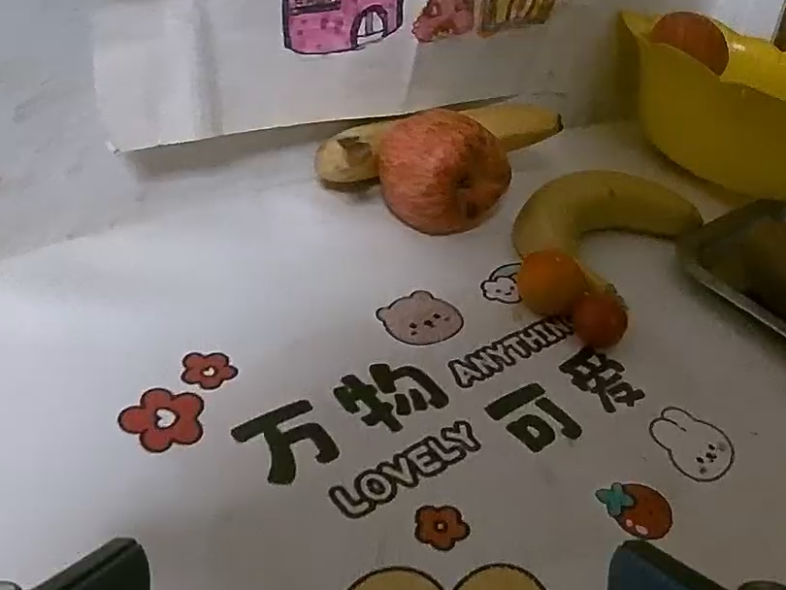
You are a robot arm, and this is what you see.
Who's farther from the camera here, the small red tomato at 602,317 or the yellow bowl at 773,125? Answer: the yellow bowl
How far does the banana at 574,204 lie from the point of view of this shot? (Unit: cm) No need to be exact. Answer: 38 centimetres
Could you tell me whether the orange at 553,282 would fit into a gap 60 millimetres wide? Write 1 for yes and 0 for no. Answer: 1
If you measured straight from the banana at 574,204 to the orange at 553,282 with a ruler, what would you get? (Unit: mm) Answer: 76 millimetres
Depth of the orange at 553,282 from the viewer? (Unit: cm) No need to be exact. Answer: 33 centimetres
